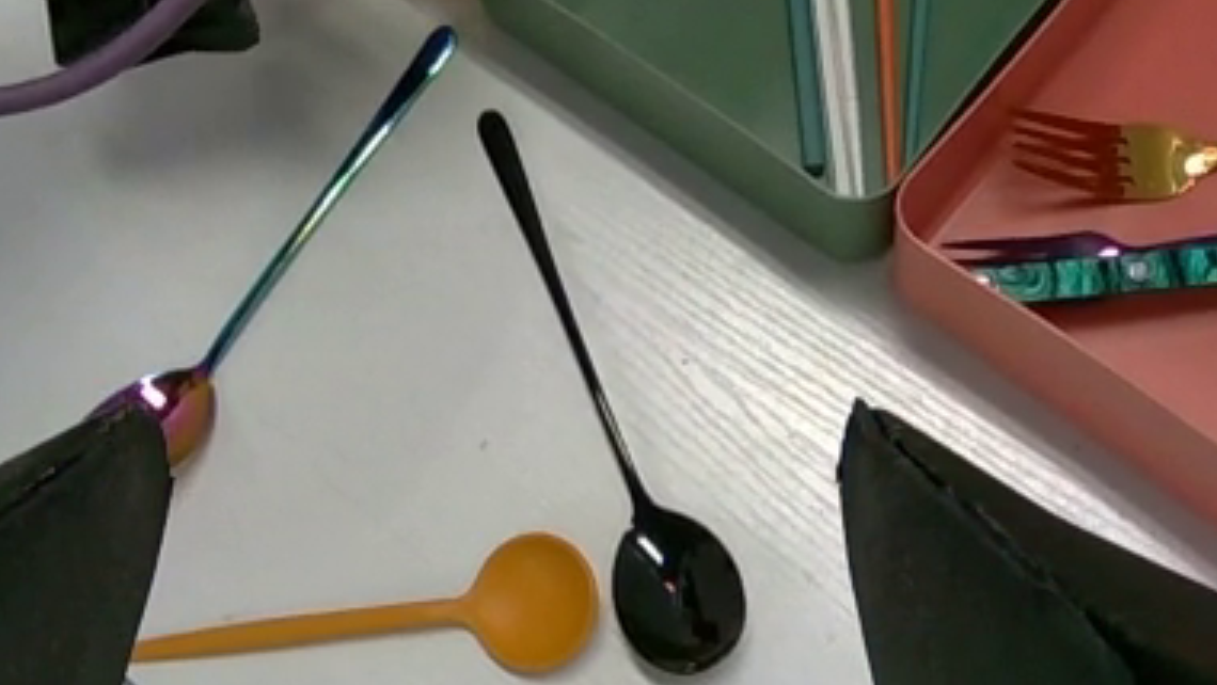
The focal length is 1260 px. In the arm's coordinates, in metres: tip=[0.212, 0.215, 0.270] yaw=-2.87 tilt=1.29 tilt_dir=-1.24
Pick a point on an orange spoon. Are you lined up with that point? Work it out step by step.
Orange spoon: at (530, 609)
Where the gripper would land if lowered vertically: (696, 660)
Error right in the picture: about -0.051 m
Error up in the picture: about 0.016 m
Picture right, in the arm's axes = (cos(yaw), sin(yaw)) = (cos(-2.87), sin(-2.87)) = (-0.963, -0.268)
Picture up, in the arm's axes = (-sin(yaw), cos(yaw)) = (0.268, -0.963)
Move = error right * picture right + error up * picture up = -0.051 * (-0.963, -0.268) + 0.016 * (0.268, -0.963) = (0.053, -0.002) m
New position = tip + move = (0.212, 0.215) + (0.053, -0.002) = (0.265, 0.213) m
Distance to move = sqrt(0.053^2 + (-0.002)^2) = 0.053 m
Lined up (within 0.02 m)? 0.053 >= 0.02, so no
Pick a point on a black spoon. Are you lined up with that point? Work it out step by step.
Black spoon: at (677, 596)
Where the gripper would land if lowered vertically: (696, 660)
Error right in the picture: about -0.005 m
Error up in the picture: about 0.018 m
Picture right, in the arm's axes = (cos(yaw), sin(yaw)) = (cos(-2.87), sin(-2.87)) = (-0.963, -0.268)
Picture up, in the arm's axes = (-sin(yaw), cos(yaw)) = (0.268, -0.963)
Move = error right * picture right + error up * picture up = -0.005 * (-0.963, -0.268) + 0.018 * (0.268, -0.963) = (0.010, -0.016) m
New position = tip + move = (0.212, 0.215) + (0.010, -0.016) = (0.222, 0.199) m
Distance to move = sqrt(0.010^2 + (-0.016)^2) = 0.019 m
Lined up (within 0.02 m)? 0.019 < 0.02, so yes
